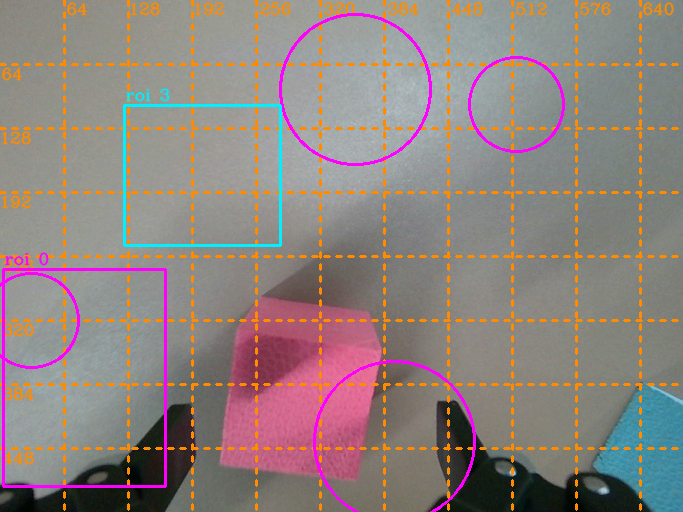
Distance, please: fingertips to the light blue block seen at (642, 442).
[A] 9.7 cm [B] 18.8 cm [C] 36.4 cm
[B] 18.8 cm
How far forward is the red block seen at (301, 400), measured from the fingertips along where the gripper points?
0.7 cm.
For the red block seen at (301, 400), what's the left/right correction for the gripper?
0.7 cm left.
